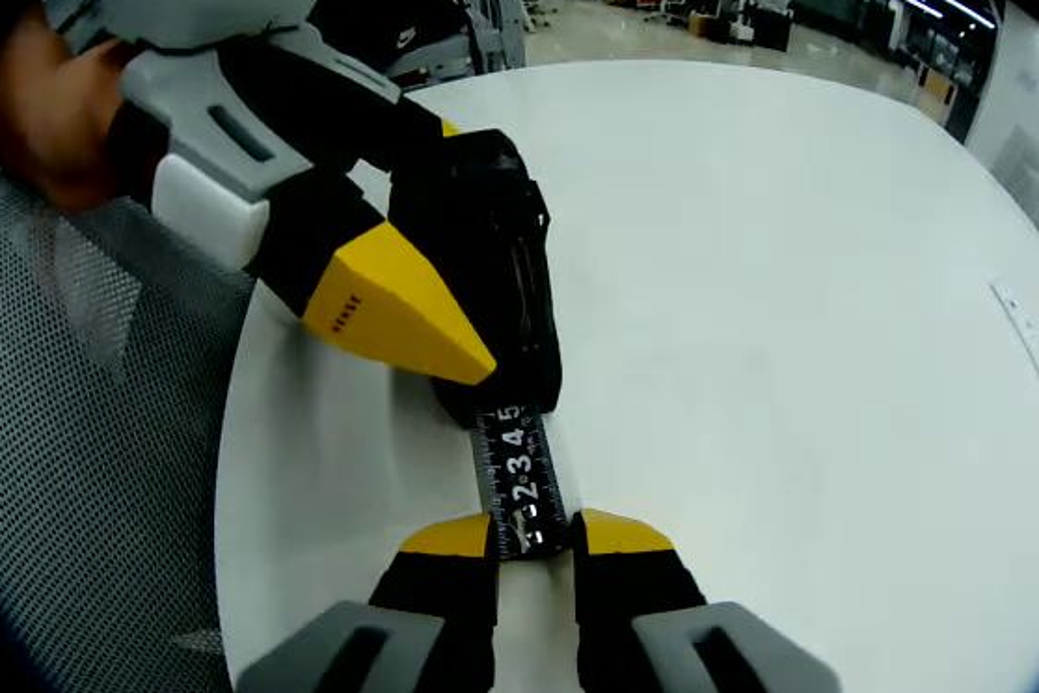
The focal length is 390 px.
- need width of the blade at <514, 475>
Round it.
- Probably around 2 centimeters.
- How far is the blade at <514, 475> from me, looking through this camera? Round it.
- About 12 centimeters.
